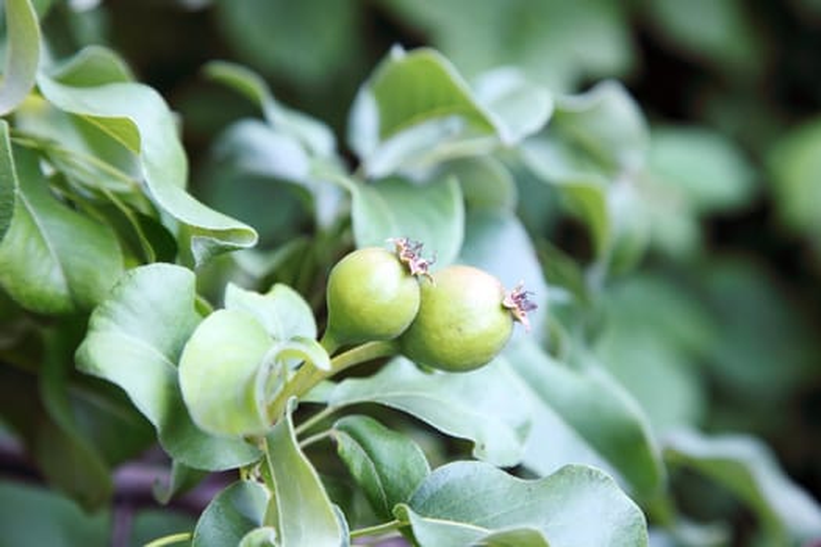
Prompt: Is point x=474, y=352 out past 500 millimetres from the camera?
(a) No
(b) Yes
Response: (a) No

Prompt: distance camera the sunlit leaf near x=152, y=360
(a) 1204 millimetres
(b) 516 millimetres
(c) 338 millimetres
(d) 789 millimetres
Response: (c) 338 millimetres

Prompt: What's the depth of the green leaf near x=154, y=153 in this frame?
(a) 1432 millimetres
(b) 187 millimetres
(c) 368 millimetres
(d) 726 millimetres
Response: (c) 368 millimetres

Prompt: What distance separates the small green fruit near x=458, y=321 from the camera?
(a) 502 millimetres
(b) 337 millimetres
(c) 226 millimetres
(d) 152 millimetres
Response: (b) 337 millimetres

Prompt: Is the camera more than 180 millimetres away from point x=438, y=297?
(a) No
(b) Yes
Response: (b) Yes

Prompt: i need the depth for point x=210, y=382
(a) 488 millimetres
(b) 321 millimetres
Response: (b) 321 millimetres

